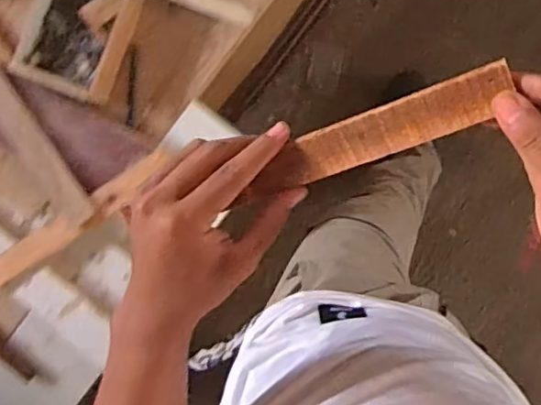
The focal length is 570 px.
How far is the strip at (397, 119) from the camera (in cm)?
36.2
